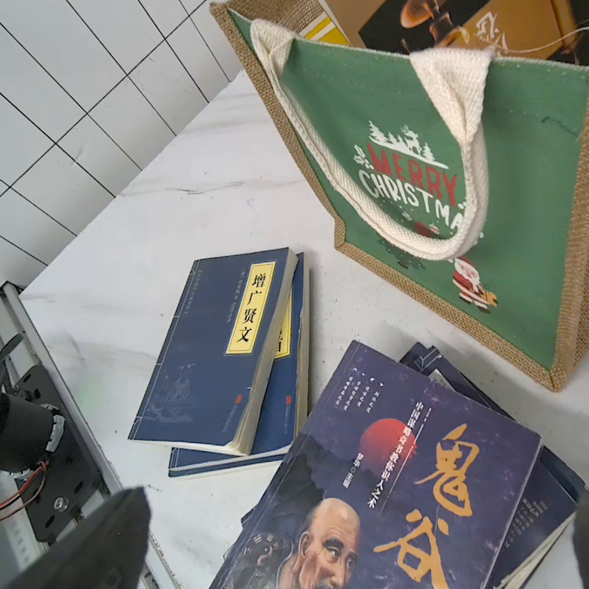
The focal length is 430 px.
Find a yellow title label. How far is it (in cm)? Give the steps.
Pixel: (249, 312)
Opposite edges: (239, 353), (263, 262)
Apparent size = sqrt((263 - 239)**2 + (353 - 262)**2) = 94 px
True size ~ 8.9 cm
Distance = focal length * true size / apparent size = 430 * 8.9 / 94 = 40.7 cm
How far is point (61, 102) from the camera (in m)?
0.62
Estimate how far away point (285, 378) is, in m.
0.39
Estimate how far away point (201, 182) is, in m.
0.62
